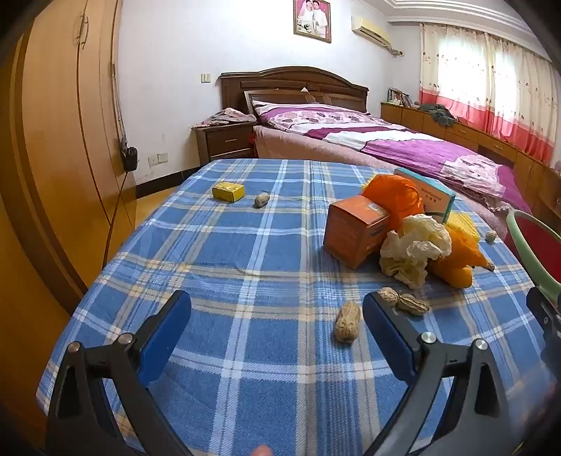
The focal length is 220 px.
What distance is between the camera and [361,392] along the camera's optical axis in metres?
0.10

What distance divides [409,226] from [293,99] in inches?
87.24

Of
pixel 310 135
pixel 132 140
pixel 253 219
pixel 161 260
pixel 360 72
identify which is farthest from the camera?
pixel 360 72

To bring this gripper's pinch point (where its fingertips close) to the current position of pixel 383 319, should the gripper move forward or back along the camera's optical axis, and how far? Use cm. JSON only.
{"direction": "back", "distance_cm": 4.8}

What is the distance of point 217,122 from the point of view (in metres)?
1.51

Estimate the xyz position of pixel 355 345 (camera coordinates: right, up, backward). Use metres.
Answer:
(0.053, -0.078, -0.127)

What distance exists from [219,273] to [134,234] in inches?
5.48

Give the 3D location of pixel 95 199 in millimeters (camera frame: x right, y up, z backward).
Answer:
(-597, 106, -511)

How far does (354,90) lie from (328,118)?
116.4 centimetres

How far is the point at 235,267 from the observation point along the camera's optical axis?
193mm

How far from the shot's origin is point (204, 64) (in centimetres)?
139.0

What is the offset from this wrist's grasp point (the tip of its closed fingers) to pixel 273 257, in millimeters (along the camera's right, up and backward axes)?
(-4, 10, -73)

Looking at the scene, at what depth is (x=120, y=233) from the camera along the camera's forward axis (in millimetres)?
741

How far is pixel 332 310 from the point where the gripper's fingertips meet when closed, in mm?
54

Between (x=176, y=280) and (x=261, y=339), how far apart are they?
9.5cm

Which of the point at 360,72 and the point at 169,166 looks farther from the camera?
the point at 360,72

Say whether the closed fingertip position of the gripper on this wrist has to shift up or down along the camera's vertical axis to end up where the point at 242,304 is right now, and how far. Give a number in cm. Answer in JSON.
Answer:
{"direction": "down", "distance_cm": 2.1}

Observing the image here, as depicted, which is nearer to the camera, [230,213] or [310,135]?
[230,213]

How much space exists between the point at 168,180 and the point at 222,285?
190.3 centimetres

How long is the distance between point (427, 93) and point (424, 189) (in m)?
3.57

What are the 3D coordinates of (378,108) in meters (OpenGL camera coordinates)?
(1.611, 1.989, -2.787)

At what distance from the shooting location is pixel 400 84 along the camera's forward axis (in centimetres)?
257.6

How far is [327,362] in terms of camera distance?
0.12 metres

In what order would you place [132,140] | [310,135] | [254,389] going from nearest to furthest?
[254,389]
[310,135]
[132,140]

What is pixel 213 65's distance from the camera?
4.696 feet

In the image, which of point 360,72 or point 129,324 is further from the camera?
point 360,72

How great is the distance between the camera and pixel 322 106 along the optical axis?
6.546 feet
